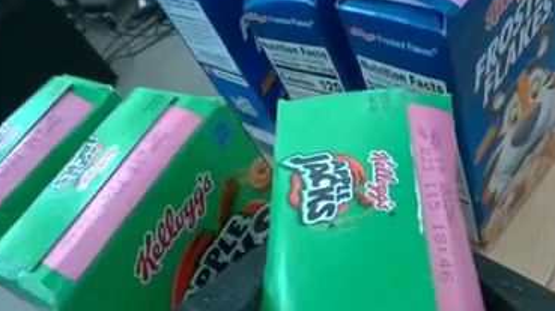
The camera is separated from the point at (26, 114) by 6.9 inches.
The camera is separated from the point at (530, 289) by 3.0 inches.
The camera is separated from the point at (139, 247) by 5.2 inches.
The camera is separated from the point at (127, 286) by 5.1 inches.
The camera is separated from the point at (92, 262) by 4.8 inches.
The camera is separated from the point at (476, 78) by 5.7 inches.
